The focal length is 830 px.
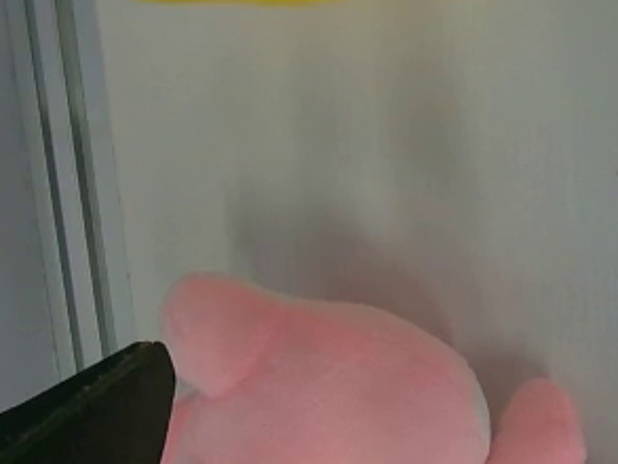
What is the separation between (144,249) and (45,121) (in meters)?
0.080

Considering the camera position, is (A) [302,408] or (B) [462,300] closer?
(A) [302,408]

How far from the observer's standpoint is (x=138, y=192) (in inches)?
12.62

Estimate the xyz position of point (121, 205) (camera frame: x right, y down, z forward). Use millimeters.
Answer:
(-71, -10, 326)

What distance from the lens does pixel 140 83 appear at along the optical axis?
31.1 centimetres

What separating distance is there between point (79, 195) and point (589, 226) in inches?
8.24

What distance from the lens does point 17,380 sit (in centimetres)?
37.8

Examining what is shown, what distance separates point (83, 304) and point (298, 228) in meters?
0.122

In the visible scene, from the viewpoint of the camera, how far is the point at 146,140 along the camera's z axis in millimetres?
315

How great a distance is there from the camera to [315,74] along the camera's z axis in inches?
11.17

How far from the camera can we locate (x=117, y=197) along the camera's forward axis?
1.110 ft

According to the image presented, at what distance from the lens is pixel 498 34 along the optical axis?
25.7 cm

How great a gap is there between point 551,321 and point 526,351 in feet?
0.045

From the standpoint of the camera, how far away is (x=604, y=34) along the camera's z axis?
0.244 metres

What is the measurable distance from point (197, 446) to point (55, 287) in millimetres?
162

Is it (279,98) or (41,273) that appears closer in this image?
(279,98)

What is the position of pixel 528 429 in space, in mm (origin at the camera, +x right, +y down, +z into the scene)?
(67, 60, 243)

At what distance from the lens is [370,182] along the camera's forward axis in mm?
283

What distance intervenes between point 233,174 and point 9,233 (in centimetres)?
12.7

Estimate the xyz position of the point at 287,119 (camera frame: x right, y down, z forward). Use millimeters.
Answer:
(-7, -39, 291)

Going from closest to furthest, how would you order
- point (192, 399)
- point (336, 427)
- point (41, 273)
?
1. point (336, 427)
2. point (192, 399)
3. point (41, 273)

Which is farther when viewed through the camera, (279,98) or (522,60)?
(279,98)

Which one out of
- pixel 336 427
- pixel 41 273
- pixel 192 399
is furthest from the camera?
pixel 41 273
